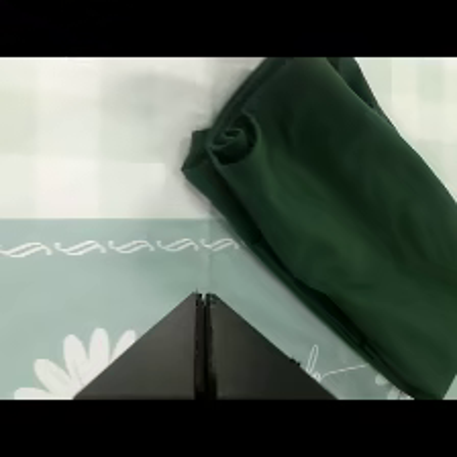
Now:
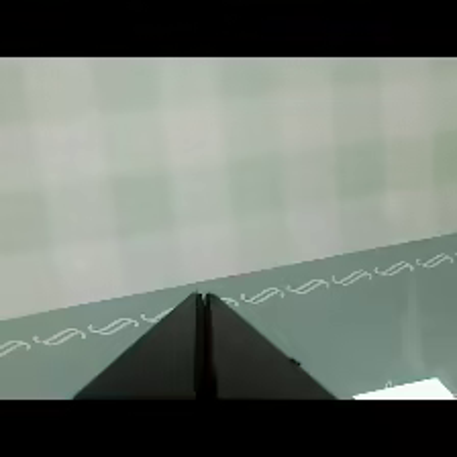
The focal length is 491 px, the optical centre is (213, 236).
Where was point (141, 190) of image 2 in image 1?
[127, 118]
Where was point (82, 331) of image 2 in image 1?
[48, 247]
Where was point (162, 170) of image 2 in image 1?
[148, 104]
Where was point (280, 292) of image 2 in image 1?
[237, 243]
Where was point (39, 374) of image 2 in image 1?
out of view
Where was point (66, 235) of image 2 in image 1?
[47, 144]
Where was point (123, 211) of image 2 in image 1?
[107, 133]
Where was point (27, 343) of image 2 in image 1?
out of view
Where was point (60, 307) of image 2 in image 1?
[28, 217]
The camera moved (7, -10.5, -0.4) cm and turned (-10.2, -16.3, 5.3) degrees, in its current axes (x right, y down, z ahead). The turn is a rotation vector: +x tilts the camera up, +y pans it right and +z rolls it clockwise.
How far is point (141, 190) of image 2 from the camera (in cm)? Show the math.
In image 1: (127, 118)
Lens distortion: small
Corrected for the turn = (127, 118) rotated by (10.2, 16.3, -5.3) degrees = (252, 25)
Shift in y = 25 - 190 = -165 px
Pixels from centre = 25 - 236 = -211 px
Depth = (focal length * move down - pixels from centre * move ahead) / shift = (491 * (-10.5) - (-211) * (-0.4)) / (-165) = (-5155.5 - 84.4) / (-165) = -5239.9 / (-165) = 31.8 cm
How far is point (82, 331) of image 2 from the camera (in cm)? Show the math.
In image 1: (48, 247)
Lens distortion: small
Corrected for the turn = (48, 247) rotated by (10.2, 16.3, -5.3) degrees = (190, 169)
Shift in y = 169 - 331 = -162 px
Pixels from centre = 169 - 236 = -67 px
Depth = (focal length * move down - pixels from centre * move ahead) / shift = (491 * (-10.5) - (-67) * (-0.4)) / (-162) = (-5155.5 - 26.8) / (-162) = -5182.3 / (-162) = 32.0 cm
